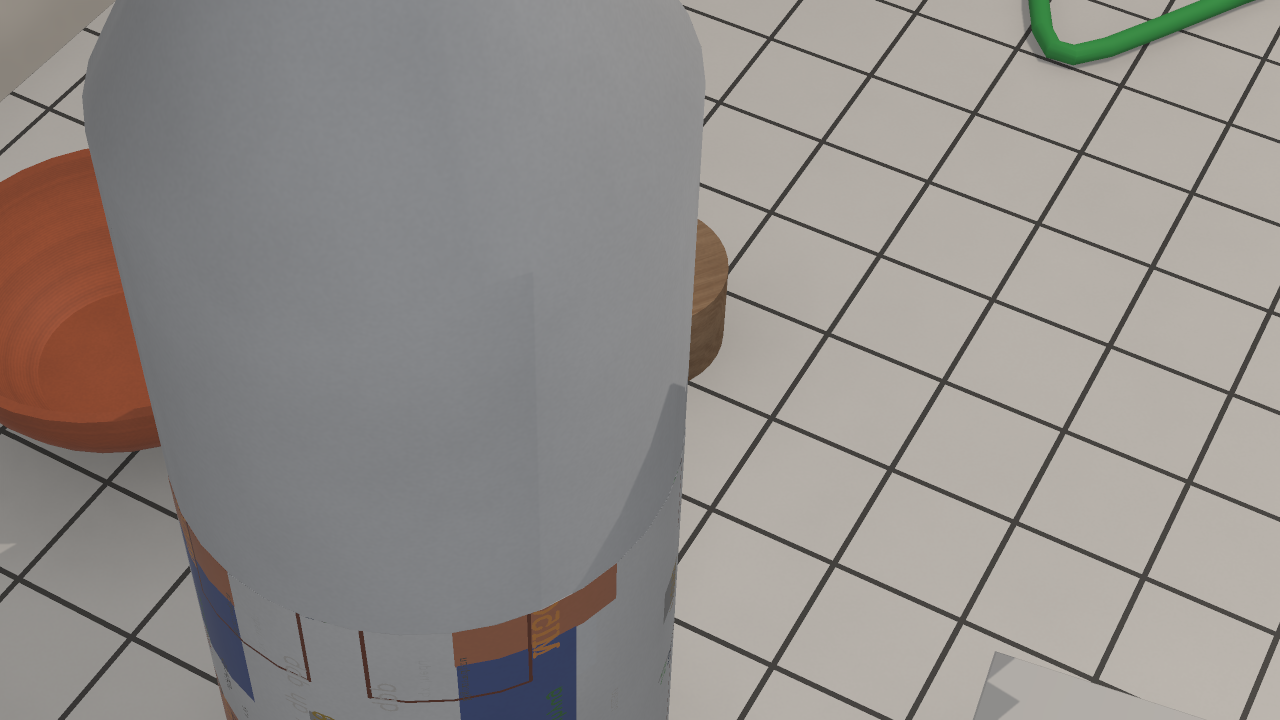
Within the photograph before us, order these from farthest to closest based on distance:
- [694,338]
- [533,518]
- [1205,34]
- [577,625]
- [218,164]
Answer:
1. [1205,34]
2. [694,338]
3. [577,625]
4. [533,518]
5. [218,164]

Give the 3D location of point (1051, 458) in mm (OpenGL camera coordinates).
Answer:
(109, -26, -551)

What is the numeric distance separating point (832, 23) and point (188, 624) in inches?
11.39

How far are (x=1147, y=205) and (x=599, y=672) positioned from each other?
318mm

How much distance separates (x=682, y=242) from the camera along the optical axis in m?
0.301

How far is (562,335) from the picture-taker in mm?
285

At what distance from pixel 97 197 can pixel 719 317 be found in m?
0.174

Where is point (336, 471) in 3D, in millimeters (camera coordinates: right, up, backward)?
(-43, -16, -296)

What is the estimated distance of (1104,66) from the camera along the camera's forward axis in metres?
0.656

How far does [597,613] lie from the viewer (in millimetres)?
342

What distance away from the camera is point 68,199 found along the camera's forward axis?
1.869 ft

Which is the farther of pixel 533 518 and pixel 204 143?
pixel 533 518

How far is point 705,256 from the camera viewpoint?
0.560m

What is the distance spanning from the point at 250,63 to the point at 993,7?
451 mm

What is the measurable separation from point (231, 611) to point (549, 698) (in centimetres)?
5.5

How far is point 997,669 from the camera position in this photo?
0.445 metres

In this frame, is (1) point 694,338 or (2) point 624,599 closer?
(2) point 624,599

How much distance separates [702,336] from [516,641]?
23.2 cm

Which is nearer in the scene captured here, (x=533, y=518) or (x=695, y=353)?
(x=533, y=518)

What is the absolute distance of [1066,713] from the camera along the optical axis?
43.8 cm

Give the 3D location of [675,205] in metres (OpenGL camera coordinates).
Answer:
(0.005, 0.022, -0.291)

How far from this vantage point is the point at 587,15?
0.269m

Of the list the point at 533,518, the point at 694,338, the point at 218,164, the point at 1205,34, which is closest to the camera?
the point at 218,164
